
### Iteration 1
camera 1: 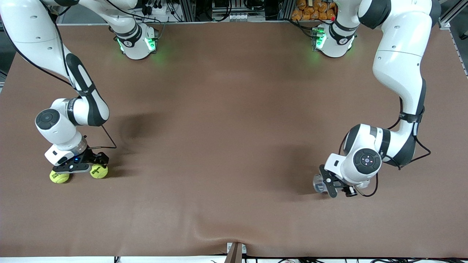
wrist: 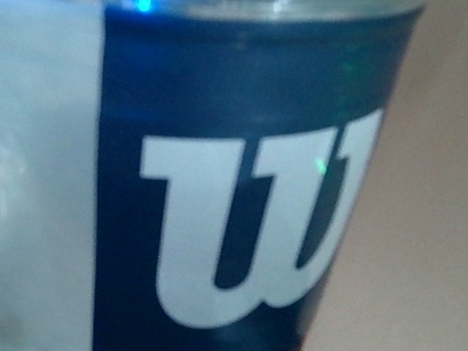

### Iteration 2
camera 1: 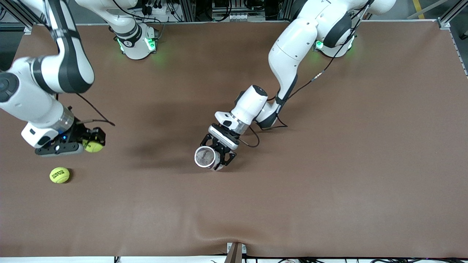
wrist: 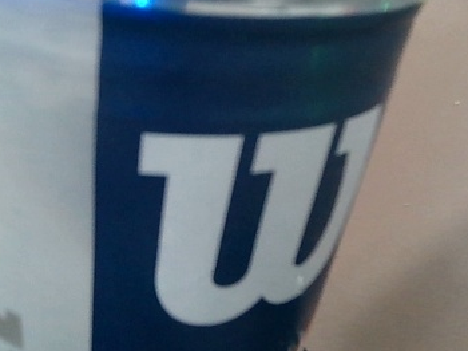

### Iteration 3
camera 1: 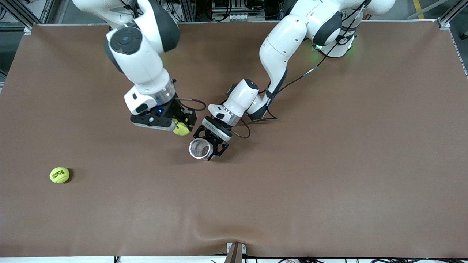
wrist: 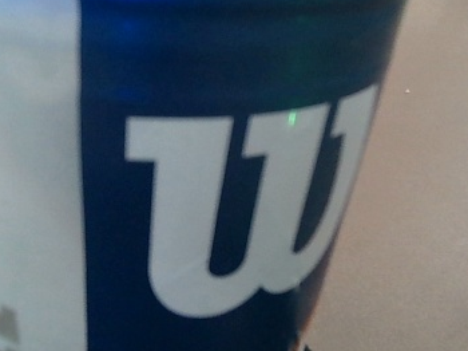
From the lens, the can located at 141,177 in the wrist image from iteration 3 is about 6.1 cm away.
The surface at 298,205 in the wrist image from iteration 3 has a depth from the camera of 7.3 cm.
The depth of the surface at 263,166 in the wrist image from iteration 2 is 6.7 cm.
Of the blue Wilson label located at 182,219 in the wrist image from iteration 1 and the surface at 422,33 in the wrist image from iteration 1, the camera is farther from the surface at 422,33 in the wrist image from iteration 1.
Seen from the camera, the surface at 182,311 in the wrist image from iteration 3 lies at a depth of 7.2 cm.
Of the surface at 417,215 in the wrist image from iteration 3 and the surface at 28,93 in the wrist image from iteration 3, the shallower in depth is the surface at 28,93 in the wrist image from iteration 3.
